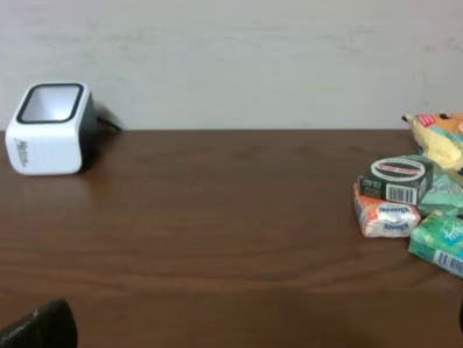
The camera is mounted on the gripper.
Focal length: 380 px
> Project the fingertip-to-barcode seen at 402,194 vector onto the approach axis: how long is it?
0.276m.
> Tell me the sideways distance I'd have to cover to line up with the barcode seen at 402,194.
Right: 0.146m.
